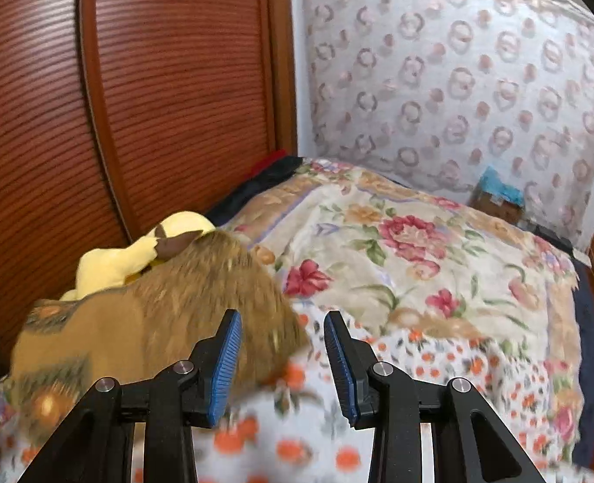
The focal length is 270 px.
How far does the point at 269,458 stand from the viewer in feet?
0.535

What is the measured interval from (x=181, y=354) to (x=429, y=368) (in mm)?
493

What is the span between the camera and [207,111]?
80.0 centimetres

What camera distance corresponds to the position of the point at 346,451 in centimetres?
16.6

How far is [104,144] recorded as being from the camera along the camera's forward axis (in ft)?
1.789

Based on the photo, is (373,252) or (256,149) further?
(256,149)

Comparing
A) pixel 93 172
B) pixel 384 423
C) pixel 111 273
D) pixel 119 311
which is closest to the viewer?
pixel 384 423

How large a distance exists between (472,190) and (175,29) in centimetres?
186.0

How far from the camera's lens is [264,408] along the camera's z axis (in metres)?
0.202

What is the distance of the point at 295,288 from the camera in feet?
2.207

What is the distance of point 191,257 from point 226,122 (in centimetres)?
80.0

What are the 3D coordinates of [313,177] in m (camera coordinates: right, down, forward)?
(0.074, -0.276, 1.132)

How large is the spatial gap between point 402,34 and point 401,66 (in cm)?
24.1

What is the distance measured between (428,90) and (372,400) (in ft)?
6.095

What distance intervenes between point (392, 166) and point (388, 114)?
14.87 inches

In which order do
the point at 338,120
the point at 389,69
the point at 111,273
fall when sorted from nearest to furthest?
the point at 111,273 → the point at 389,69 → the point at 338,120

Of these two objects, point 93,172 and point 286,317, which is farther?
point 93,172

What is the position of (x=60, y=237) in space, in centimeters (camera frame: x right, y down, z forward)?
(-65.6, -1.6, 53.1)

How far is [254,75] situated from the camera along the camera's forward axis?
899mm

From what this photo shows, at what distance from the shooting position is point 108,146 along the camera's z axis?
558 mm

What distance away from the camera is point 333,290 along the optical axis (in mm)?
667

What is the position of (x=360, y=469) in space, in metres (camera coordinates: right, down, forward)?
(0.054, 0.180, 0.152)

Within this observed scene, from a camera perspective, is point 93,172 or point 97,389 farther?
point 93,172
